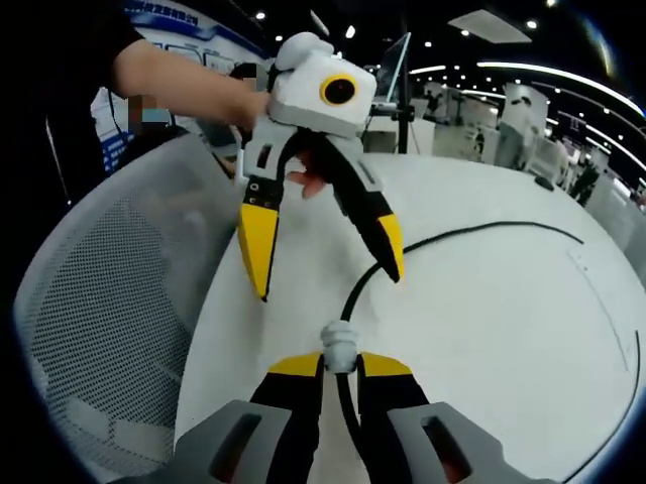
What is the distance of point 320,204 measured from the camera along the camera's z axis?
0.328 m

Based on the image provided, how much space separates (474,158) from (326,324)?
14.667 ft

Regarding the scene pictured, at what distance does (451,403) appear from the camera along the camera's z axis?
106mm

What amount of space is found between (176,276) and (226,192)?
0.572 ft

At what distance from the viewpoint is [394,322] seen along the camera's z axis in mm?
168

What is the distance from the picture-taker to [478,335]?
14.5 cm

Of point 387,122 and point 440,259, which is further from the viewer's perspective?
point 387,122

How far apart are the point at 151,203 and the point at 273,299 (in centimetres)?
19.3

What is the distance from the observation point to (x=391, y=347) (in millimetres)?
150

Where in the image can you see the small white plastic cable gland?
[339,348]

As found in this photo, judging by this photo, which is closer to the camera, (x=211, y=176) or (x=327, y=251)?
(x=327, y=251)

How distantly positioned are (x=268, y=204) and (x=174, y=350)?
0.586 feet

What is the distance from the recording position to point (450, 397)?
11.0cm

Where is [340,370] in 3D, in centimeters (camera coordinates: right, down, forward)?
(0.5, 6.4, 10.2)

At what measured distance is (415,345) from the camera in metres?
0.149

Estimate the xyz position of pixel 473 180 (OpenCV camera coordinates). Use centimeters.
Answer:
(35.3, -17.2, 42.3)

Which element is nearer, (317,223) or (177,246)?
(177,246)

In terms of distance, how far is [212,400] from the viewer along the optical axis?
0.113 metres
